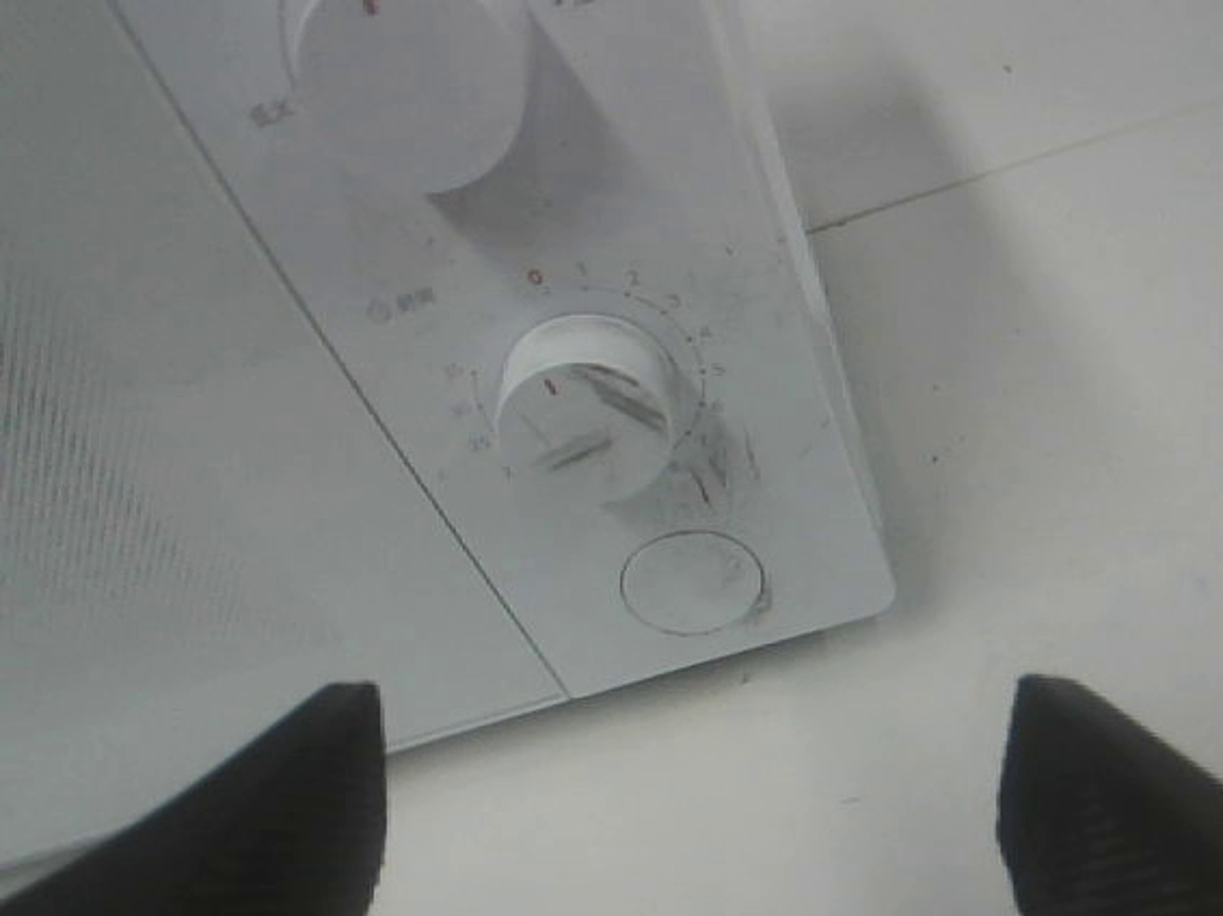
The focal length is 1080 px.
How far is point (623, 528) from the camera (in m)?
0.26
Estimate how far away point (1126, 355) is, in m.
0.35
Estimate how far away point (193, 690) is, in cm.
28.8
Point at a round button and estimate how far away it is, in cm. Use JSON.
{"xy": [692, 580], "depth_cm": 26.7}
